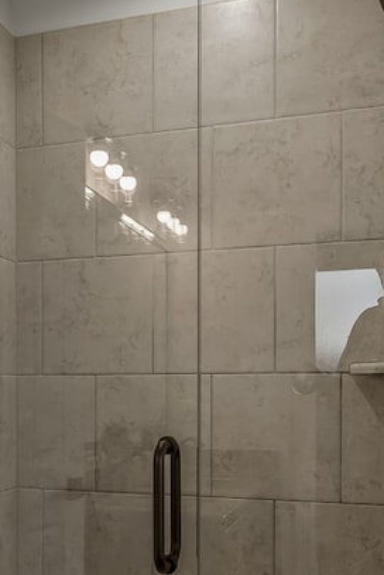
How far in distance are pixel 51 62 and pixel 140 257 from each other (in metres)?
0.49

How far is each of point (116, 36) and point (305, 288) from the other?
0.67 m

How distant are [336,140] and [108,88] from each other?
1.59 feet

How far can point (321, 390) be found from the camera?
170cm

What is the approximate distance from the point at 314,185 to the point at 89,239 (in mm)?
475

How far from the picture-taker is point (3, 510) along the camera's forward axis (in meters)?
1.70

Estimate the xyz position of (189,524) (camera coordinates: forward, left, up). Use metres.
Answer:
(1.64, 0.00, -0.50)

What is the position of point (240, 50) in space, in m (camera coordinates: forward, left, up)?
(1.78, -0.09, 0.48)

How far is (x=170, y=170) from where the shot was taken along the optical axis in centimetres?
174

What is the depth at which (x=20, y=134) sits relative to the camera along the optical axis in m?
1.80

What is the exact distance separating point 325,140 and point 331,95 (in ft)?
0.28

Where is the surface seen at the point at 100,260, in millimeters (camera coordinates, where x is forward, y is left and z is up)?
(1719, 195, 54)

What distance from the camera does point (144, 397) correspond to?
1676 millimetres

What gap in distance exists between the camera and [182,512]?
5.38 ft

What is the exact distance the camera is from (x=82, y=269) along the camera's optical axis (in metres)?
1.73

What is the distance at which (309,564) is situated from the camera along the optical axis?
5.40 ft

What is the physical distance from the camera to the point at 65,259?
68.3 inches

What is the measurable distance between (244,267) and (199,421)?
13.3 inches
